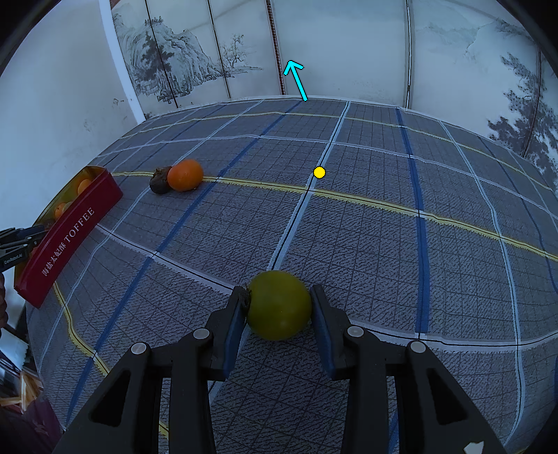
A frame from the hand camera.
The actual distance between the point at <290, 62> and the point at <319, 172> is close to 29.1 in.
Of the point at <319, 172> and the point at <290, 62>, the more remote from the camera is the point at <290, 62>.
